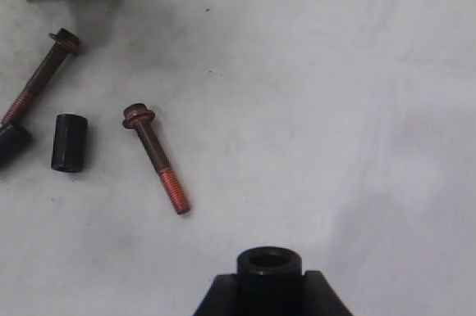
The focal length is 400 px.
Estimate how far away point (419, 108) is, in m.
0.257
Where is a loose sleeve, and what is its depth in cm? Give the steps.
Location: (70, 142)
Edge pixels: (66, 172), (73, 114)
Apparent span = sqrt((73 - 66)^2 + (172 - 114)^2) = 58 px
Real span: about 3.6 cm
Depth = focal length * real span / apparent span = 400 * 3.6 / 58 = 24.8 cm
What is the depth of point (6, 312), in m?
0.241
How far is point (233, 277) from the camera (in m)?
0.109
